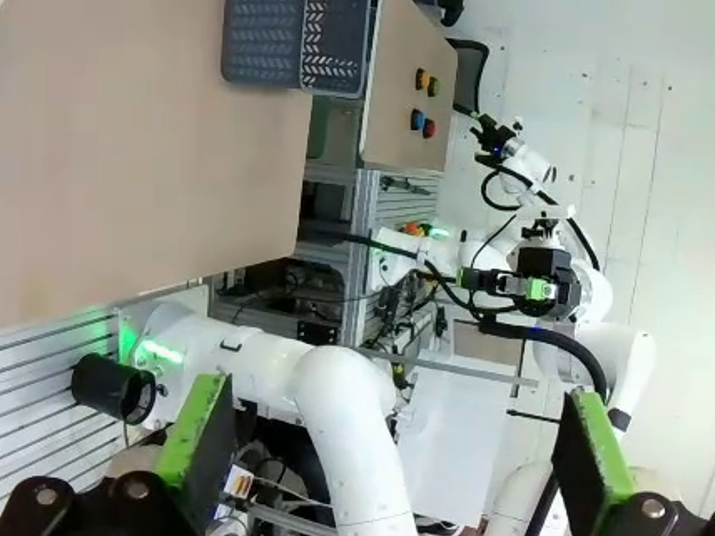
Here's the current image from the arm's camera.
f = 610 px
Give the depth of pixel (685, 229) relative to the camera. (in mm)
3253 mm
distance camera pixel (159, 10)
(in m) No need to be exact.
0.64 m
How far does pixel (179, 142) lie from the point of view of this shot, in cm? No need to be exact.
73 cm
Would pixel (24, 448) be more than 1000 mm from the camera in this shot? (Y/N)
N
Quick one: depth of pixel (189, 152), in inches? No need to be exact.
30 in
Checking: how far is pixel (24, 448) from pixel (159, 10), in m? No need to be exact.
0.60 m
